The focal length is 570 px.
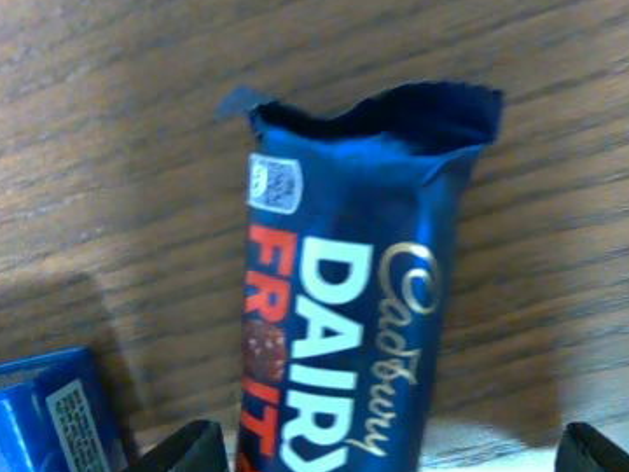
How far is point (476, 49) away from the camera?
0.090 metres

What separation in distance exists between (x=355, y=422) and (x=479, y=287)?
3.2cm

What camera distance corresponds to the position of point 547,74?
0.290 ft

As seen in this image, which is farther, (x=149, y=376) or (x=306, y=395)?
(x=149, y=376)

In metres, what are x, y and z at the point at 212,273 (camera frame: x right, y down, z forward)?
(-0.018, 0.007, 0.104)

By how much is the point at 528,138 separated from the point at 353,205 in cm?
3.6

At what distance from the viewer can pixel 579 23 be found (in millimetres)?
86

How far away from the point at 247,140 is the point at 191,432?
0.048 m

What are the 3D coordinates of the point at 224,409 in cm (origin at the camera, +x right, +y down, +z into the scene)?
(-1.6, 3.2, 10.7)

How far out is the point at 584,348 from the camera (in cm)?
9.4

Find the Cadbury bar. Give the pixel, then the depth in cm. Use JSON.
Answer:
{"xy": [348, 285], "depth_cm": 7.7}

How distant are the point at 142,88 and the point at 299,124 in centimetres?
3.7

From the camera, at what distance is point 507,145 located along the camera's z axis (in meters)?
0.091

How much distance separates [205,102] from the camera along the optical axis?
99mm

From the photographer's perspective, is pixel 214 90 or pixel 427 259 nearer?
pixel 427 259

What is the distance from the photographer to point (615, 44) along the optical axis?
0.281 ft

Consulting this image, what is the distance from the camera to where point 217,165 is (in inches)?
3.95
